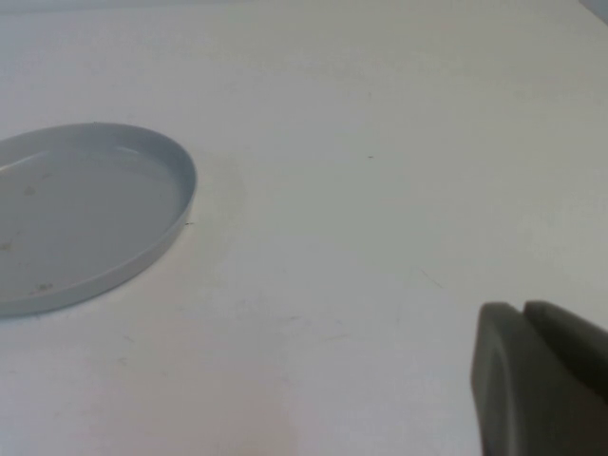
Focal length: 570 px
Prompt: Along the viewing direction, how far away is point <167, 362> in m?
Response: 0.295 m

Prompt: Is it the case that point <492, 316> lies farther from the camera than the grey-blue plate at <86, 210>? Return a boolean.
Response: false

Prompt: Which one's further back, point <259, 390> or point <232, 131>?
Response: point <232, 131>

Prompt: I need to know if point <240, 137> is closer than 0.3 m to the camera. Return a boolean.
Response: false

